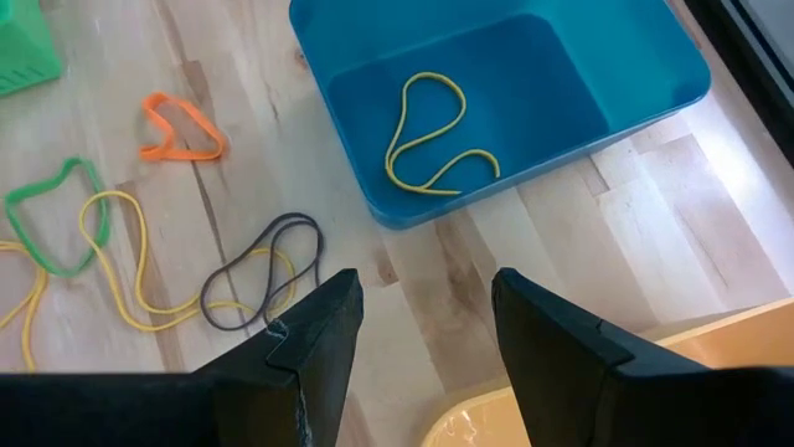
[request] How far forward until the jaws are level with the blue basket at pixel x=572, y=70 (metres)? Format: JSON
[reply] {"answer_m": 0.191}
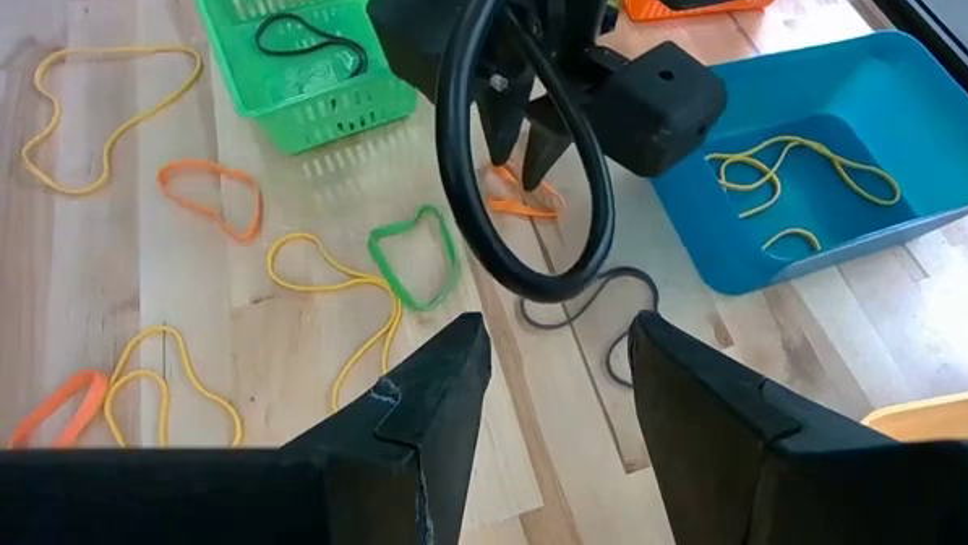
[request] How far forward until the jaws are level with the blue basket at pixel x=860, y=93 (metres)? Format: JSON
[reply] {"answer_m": 0.284}
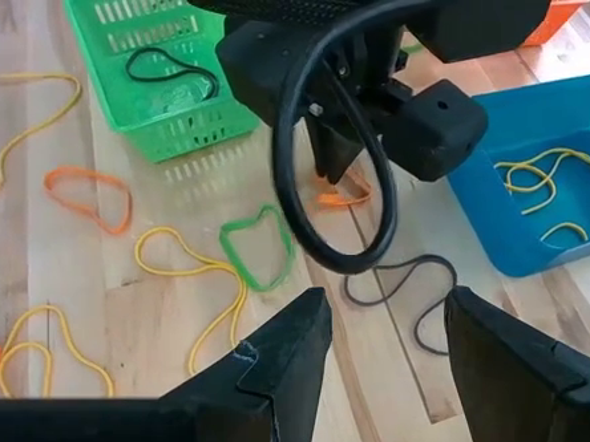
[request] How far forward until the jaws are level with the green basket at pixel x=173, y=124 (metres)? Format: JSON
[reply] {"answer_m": 0.208}
